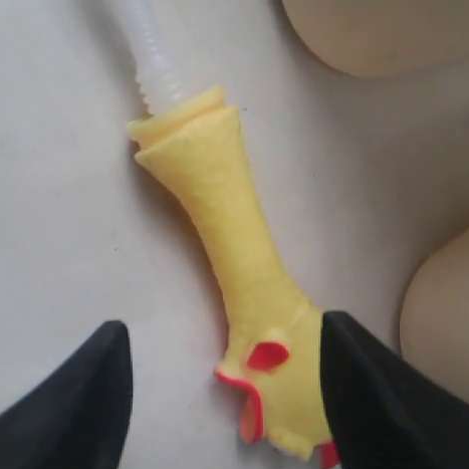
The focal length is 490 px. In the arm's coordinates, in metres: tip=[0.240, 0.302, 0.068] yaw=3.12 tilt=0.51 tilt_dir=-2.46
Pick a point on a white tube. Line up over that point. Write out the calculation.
White tube: pixel (149, 55)
Where the gripper would land: (146, 302)
Error right in the picture ≈ -0.005 m
Error up in the picture ≈ 0.087 m
Picture right, in the arm's axes = (cos(yaw), sin(yaw)) = (cos(3.12), sin(3.12)) = (-1.000, 0.022)
Picture up, in the arm's axes = (-sin(yaw), cos(yaw)) = (-0.022, -1.000)
Move = error right × picture right + error up × picture up = -0.005 × (-1.000, 0.022) + 0.087 × (-0.022, -1.000) = (0.003, -0.087) m
Goal = tip + move = (0.240, 0.302) + (0.003, -0.087) = (0.243, 0.215) m
Distance to move = √(0.003² + (-0.087)²) = 0.087 m
Lined up before the move (within 0.02 m)? 0.087 ≥ 0.02, so no
